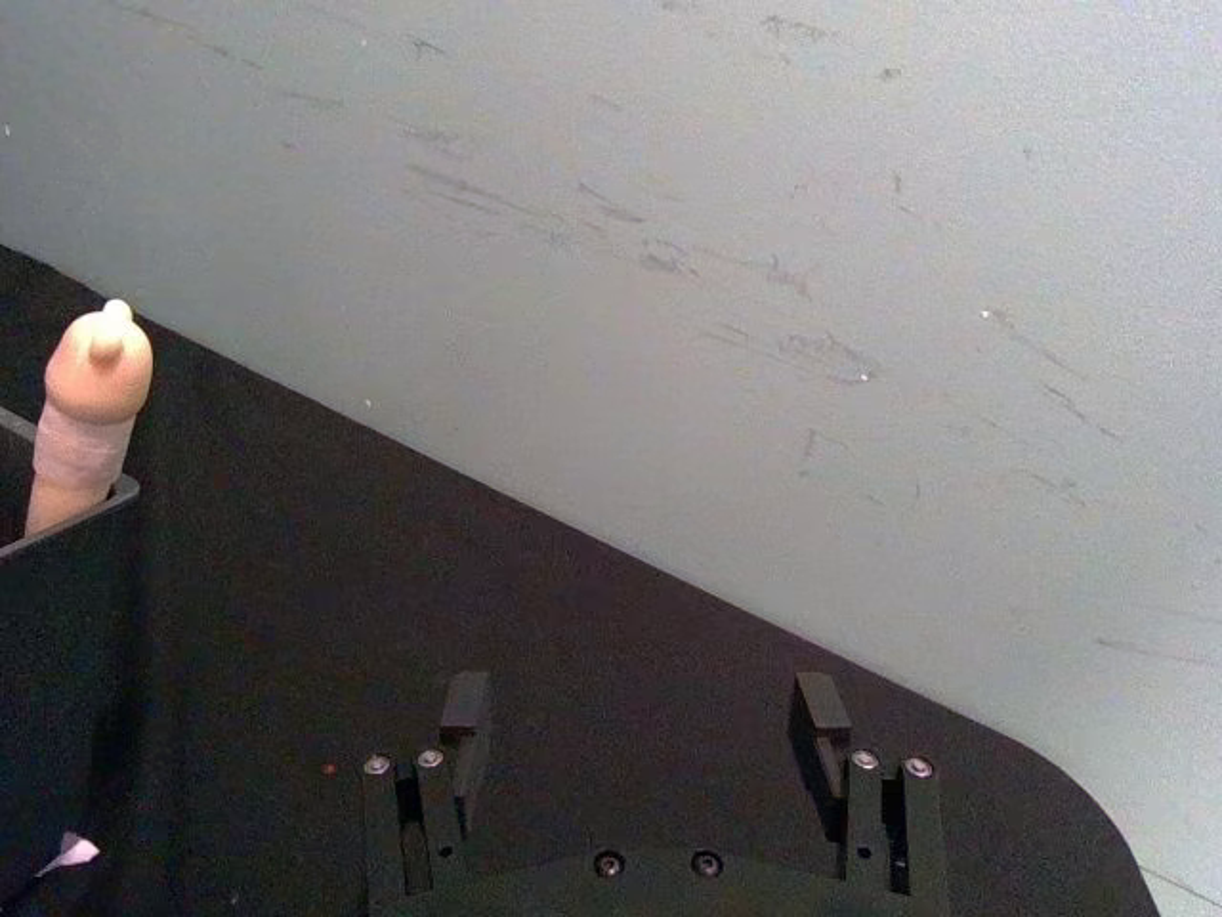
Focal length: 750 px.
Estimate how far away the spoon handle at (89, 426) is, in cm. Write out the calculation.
True size ~ 4.6 cm
Edge pixels: (75, 516), (110, 299)
Size in pixels = sqrt((110 - 75)**2 + (516 - 299)**2) = 220 px
Distance from the camera = focal length * true size / size in pixels = 750 * 4.6 / 220 = 15.7 cm
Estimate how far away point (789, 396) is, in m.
0.398
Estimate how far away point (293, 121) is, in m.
0.423
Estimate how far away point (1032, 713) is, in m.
0.424
